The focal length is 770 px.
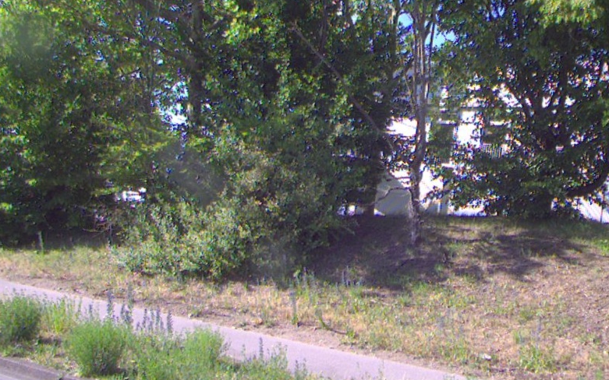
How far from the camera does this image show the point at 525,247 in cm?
1353

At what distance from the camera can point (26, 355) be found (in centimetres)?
802

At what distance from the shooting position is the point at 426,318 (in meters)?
11.5

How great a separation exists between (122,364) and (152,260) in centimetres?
684

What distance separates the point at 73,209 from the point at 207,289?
5.72 meters

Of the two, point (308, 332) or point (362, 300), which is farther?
point (362, 300)

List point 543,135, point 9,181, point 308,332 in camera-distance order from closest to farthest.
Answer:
point 308,332 < point 543,135 < point 9,181

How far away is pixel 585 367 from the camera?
9351mm

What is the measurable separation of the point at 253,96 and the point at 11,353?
9.36m

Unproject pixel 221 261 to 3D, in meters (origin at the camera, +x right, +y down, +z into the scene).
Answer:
(-1.48, 1.25, 13.91)

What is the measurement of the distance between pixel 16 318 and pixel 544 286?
25.5ft

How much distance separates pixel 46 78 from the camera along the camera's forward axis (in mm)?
18727

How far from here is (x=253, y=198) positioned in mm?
14124

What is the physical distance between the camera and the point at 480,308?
38.1 feet

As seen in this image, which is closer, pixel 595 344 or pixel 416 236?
pixel 595 344

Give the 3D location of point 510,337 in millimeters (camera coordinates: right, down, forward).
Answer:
(2912, 2001, 10564)

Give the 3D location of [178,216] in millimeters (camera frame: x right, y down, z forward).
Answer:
(-2306, 478, 14411)

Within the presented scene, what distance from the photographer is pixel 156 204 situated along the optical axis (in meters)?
16.2

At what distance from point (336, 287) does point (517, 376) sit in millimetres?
4274

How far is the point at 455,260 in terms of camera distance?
13.5 meters

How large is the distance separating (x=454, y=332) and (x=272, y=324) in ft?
9.40

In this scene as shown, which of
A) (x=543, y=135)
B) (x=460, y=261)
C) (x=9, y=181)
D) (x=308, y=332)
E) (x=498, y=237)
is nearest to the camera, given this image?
(x=308, y=332)
